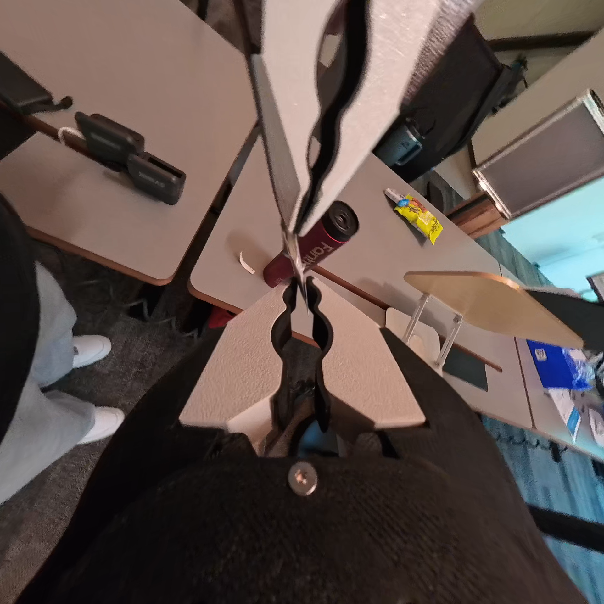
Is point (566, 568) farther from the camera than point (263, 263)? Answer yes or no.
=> yes
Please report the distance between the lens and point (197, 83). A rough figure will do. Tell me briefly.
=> Roughly 61 cm.
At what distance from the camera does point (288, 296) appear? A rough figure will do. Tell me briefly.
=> Somewhere near 12 cm.
